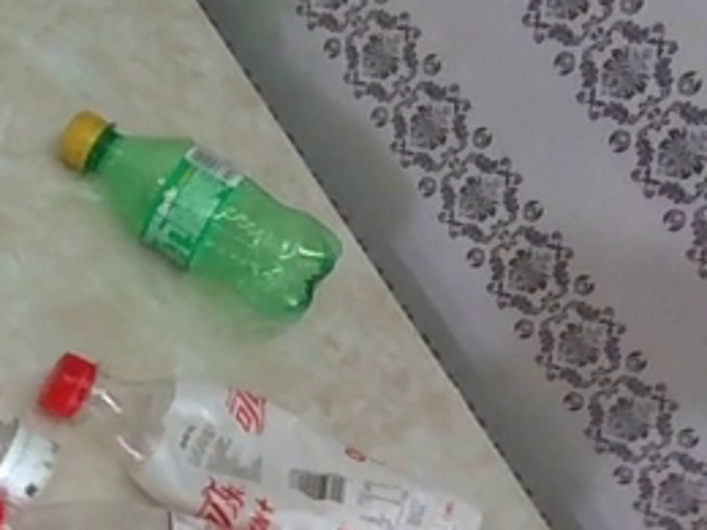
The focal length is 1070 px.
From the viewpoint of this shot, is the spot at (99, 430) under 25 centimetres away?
no
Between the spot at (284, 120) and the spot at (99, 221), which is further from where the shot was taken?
Looks like the spot at (284, 120).
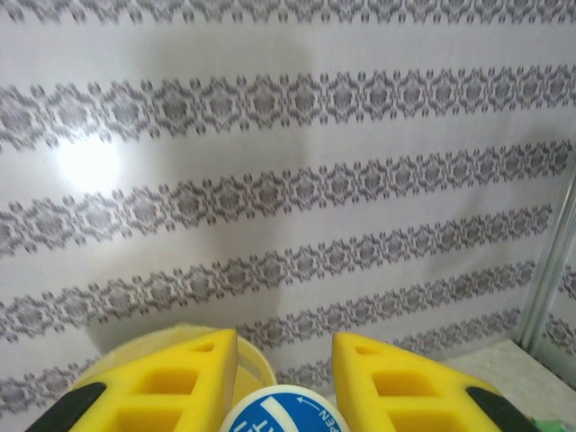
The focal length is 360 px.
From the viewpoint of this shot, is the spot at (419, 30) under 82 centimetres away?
yes
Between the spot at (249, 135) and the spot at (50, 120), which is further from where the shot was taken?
Looks like the spot at (249, 135).
